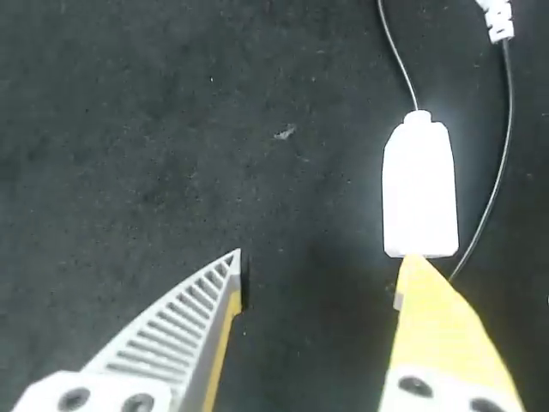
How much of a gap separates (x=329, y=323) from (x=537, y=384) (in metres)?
0.084

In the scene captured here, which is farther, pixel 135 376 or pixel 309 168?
pixel 309 168

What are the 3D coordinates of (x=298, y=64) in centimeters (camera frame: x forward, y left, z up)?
(17.1, -1.4, 6.0)

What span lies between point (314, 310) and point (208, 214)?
0.194 feet

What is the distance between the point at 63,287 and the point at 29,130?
71 millimetres

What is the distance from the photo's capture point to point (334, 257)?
0.161 metres

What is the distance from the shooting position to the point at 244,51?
0.173m

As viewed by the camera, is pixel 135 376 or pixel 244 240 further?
pixel 244 240

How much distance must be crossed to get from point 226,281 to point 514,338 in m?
0.121

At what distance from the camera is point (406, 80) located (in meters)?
0.167

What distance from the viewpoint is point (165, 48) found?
175 mm

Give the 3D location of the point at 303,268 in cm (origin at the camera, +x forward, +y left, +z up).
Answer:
(16.1, -1.5, -2.7)

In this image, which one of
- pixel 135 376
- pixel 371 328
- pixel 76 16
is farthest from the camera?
pixel 76 16

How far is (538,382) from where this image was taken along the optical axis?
0.151 meters

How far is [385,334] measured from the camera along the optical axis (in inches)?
6.16

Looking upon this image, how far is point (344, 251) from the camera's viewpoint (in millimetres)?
161

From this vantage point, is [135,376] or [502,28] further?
[502,28]

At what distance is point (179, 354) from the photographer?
8.5cm

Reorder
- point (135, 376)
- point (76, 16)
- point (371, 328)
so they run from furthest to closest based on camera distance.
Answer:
point (76, 16), point (371, 328), point (135, 376)

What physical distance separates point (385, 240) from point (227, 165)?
7.2 cm

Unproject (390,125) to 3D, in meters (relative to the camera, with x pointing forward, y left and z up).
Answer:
(0.165, -0.053, 0.032)

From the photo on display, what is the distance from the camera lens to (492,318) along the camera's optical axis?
6.10 inches

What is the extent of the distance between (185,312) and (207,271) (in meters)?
0.018
